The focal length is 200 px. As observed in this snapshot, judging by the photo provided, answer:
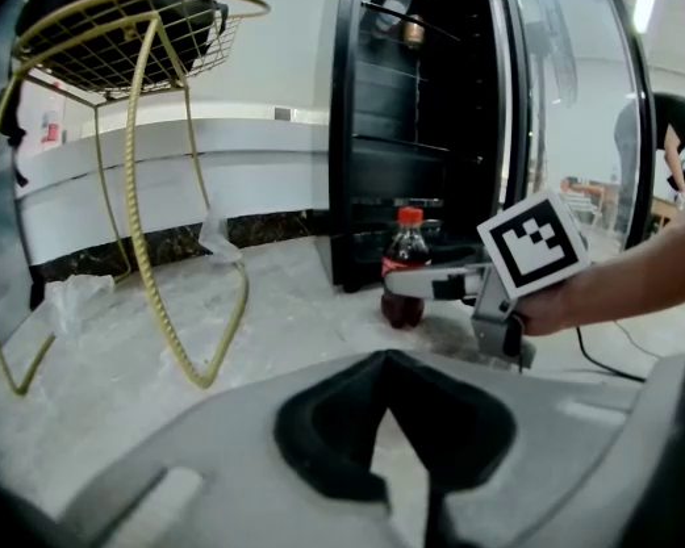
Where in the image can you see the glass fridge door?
(567, 91)

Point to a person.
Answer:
[659, 143]

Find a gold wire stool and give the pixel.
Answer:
[120, 51]

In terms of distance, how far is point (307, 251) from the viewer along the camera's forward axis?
1.947 ft

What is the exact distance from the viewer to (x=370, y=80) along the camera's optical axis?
16.96 inches

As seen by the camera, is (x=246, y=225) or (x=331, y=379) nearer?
(x=331, y=379)

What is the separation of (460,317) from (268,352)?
0.278 metres

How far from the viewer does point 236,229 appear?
0.610 metres

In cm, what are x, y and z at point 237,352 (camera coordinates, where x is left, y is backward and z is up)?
(13.6, -24.2, -10.2)

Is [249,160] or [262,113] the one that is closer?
[249,160]

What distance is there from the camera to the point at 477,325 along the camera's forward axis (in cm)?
15.3

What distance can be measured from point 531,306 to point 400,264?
0.142m

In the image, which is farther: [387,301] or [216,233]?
[216,233]

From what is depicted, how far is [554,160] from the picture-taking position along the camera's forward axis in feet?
2.041

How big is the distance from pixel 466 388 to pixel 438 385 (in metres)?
0.011

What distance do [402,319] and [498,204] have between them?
14.72 inches

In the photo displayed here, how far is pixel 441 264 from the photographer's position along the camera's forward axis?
18.5 cm

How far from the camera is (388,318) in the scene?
26.8 cm

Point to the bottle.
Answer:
[406,246]

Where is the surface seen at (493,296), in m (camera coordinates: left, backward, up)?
(-0.123, -0.135, -0.021)

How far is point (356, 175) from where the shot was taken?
43.6 cm
